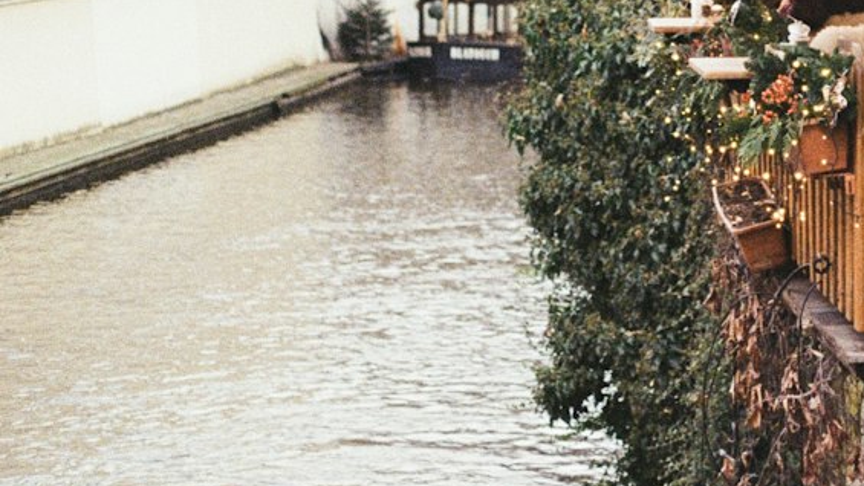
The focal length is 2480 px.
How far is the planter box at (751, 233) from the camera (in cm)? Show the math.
Opposite edges: (716, 180), (769, 273)
True size ≈ 31.7 cm
Size in the image = sqrt((769 - 716)^2 + (273 - 180)^2) = 107 px
Depth = focal length * true size / size in the image = 2480 * 31.7 / 107 = 734.7 cm
